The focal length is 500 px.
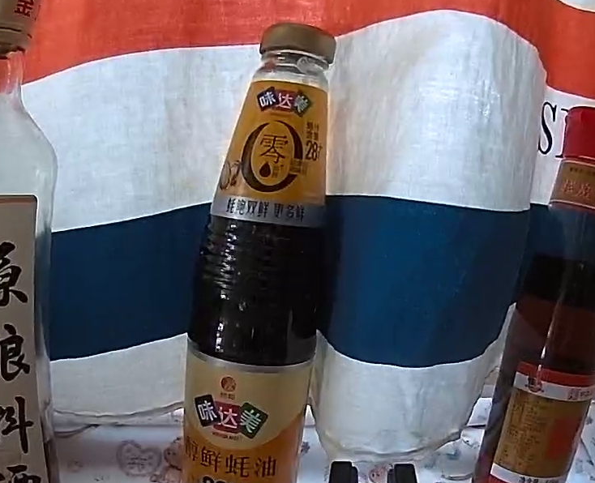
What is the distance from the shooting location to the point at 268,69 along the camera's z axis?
208 millimetres

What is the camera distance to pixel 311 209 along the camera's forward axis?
0.687ft

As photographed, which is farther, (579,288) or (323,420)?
(579,288)

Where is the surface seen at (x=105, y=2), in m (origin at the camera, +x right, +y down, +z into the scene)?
(-0.091, -0.116, 0.204)

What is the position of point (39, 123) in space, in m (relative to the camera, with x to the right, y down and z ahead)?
(-0.121, -0.060, 0.208)

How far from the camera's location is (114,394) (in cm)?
24.5

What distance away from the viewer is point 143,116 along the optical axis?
21.9 cm

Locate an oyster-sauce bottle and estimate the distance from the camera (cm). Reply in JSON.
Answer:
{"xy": [259, 310], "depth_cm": 20.6}

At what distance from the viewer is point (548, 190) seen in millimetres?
272

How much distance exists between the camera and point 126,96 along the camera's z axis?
21.5 cm

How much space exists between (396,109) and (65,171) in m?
0.148

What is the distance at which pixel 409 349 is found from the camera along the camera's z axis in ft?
0.621

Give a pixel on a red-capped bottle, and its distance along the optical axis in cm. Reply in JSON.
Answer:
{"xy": [555, 326], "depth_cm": 25.7}

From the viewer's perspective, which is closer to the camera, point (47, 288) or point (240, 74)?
point (47, 288)

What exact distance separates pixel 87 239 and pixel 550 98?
0.274m

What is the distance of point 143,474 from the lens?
26.5cm

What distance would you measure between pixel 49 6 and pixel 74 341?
0.545 ft

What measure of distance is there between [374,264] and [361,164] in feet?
0.140

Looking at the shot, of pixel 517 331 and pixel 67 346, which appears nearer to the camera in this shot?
pixel 67 346
